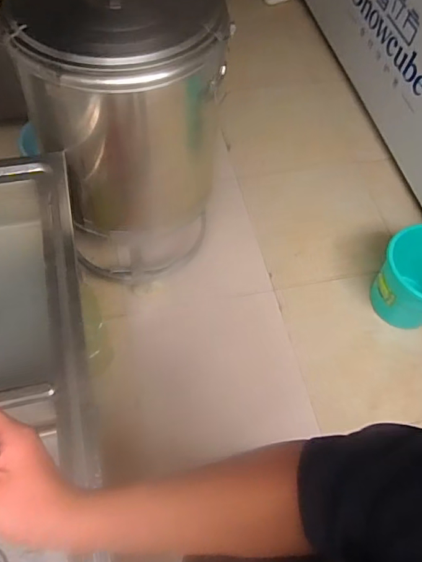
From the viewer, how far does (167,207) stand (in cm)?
149.4

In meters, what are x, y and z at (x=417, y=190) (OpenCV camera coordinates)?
(0.948, -0.419, 2.151)

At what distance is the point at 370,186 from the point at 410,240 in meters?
0.645

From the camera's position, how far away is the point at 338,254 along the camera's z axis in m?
2.068

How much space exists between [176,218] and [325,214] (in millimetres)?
1000

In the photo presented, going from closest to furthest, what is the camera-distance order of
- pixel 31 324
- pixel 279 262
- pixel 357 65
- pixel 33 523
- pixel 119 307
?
pixel 33 523 < pixel 31 324 < pixel 119 307 < pixel 279 262 < pixel 357 65

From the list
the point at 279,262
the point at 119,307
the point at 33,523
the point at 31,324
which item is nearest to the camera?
the point at 33,523

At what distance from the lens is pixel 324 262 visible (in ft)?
6.736

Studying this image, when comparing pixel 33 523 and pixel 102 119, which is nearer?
pixel 33 523

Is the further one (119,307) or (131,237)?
(119,307)

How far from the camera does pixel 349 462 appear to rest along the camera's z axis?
373 millimetres

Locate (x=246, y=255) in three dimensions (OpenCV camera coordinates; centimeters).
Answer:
(14.6, -10.8, 192.4)

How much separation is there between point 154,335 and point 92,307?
1.232 feet

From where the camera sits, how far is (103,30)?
0.966 m

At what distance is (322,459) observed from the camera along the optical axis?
395 mm

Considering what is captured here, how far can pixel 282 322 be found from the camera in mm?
1876

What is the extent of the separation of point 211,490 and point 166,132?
1022mm

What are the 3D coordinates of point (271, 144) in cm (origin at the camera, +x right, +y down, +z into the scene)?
(33.7, -77.1, 259.8)

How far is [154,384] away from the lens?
177.5 centimetres

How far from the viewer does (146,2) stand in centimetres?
102.9

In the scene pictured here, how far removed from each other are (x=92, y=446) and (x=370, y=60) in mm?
2252

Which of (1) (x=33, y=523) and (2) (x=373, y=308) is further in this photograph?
(2) (x=373, y=308)

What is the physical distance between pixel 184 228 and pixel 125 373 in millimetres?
580
